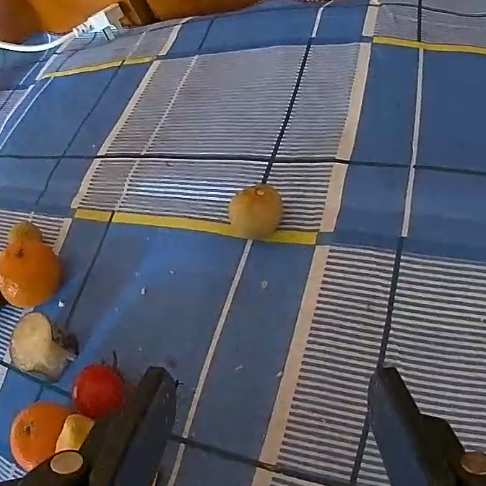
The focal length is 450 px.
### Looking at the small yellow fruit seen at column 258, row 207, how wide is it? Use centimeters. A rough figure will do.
Probably around 3 centimetres.

